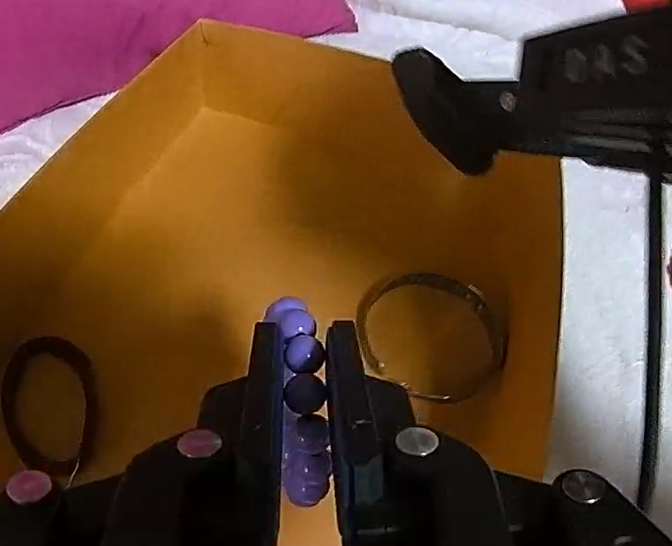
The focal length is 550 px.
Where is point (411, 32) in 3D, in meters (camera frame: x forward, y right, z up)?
(0.465, 0.073, 0.219)

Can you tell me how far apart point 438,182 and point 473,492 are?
243 millimetres

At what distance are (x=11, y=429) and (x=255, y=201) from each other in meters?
0.158

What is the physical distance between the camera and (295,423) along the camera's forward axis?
0.119 meters

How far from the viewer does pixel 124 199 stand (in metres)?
0.255

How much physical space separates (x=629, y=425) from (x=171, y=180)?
0.257m

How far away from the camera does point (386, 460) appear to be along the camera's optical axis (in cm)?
7.8

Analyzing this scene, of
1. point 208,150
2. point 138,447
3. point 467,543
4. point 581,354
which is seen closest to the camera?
point 467,543

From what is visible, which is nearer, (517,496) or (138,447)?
(517,496)

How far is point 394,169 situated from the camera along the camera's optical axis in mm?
296

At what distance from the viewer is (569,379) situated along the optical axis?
234 mm

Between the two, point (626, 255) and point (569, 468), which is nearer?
point (569, 468)

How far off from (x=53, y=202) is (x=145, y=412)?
92 mm

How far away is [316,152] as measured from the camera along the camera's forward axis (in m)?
0.297

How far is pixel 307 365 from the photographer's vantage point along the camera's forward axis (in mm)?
120

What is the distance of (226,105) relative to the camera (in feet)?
1.000

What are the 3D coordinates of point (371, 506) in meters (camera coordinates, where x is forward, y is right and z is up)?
(0.071, 0.005, -0.033)

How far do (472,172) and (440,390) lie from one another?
0.311 feet

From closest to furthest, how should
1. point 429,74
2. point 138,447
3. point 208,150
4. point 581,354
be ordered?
point 429,74 → point 138,447 → point 581,354 → point 208,150

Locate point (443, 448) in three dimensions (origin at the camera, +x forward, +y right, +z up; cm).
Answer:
(7.7, 1.6, -2.6)

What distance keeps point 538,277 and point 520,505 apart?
15.2cm

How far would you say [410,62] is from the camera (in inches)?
6.27
